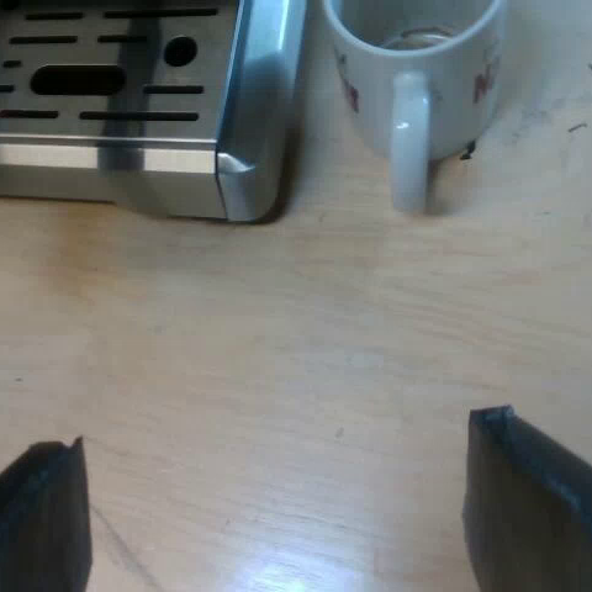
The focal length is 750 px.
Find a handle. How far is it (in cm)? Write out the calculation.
Location: (411, 86)
Edge pixels: (406, 211), (414, 72)
Span in the image = √((414 - 406)² + (211 - 72)²) = 139 px
Actual span ≈ 6.6 cm
Distance from the camera = focal length · actual span / span in the image = 750 · 6.6 / 139 = 35.6 cm
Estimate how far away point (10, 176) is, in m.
0.42
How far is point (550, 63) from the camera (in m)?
0.41
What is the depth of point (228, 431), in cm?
39.0
